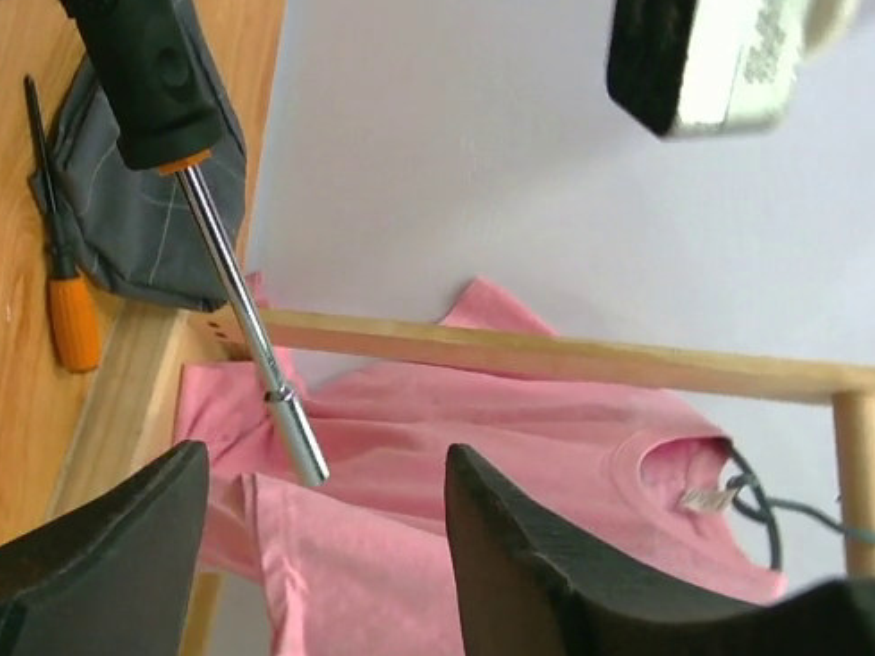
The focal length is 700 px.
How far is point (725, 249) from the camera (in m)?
0.705
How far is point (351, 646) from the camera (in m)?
0.390
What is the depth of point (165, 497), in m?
0.117
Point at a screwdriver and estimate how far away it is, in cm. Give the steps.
Location: (70, 304)
Endpoints: (29, 77), (83, 372)
Apparent span = √((83 - 29)² + (372 - 77)²) = 300 px
Physical span ≈ 18.5 cm
Distance = focal length · physical span / apparent span = 700 · 18.5 / 300 = 43.2 cm
